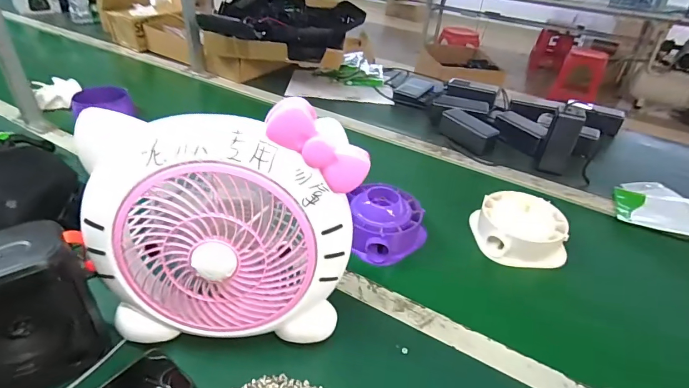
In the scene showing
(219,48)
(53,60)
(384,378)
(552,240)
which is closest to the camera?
(384,378)

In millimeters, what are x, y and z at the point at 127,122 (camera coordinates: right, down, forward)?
(-185, -61, 339)

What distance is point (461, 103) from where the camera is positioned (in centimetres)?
94.2

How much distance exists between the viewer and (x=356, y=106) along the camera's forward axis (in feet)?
3.518

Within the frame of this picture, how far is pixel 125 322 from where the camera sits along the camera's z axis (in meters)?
0.431

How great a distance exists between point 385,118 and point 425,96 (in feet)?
0.392

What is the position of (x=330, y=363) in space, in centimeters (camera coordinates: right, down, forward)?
(-1.5, 19.1, 44.7)

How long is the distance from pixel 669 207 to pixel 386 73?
78.1 centimetres

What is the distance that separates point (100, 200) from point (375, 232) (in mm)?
347

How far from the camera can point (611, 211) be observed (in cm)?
71.1

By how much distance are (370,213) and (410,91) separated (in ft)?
1.754

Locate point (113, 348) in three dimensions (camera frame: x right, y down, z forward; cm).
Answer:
(-25.4, 17.0, 43.7)

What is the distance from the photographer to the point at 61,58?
1.505 metres

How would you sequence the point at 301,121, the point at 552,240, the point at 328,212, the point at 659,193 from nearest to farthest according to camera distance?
the point at 301,121 < the point at 328,212 < the point at 552,240 < the point at 659,193

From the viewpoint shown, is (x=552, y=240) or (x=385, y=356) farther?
(x=552, y=240)

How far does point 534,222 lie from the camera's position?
0.623m

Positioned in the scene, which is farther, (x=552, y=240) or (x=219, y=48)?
(x=219, y=48)

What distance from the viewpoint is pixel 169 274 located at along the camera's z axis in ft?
1.258

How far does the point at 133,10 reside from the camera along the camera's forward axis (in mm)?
1164

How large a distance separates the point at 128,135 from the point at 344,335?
318 mm

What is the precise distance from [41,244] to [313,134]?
261 millimetres

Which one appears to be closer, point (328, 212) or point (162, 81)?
point (328, 212)

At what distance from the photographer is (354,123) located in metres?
0.920
